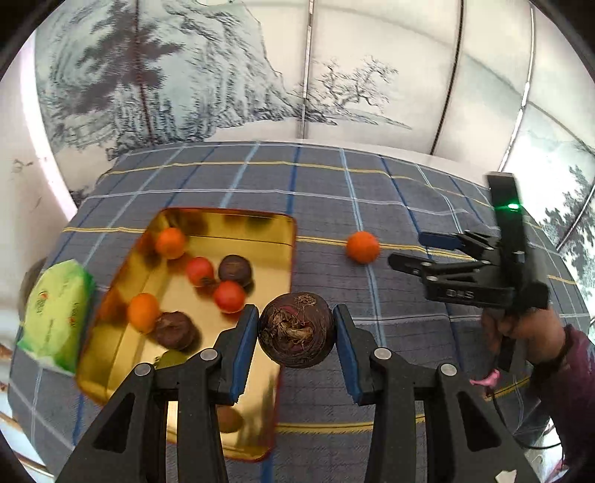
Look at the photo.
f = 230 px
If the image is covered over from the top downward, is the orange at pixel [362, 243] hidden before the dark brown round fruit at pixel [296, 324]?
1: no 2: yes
2
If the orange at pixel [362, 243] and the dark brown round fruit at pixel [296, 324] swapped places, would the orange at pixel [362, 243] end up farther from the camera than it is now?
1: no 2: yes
1
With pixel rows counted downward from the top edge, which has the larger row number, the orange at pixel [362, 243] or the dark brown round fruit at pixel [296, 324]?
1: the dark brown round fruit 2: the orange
1
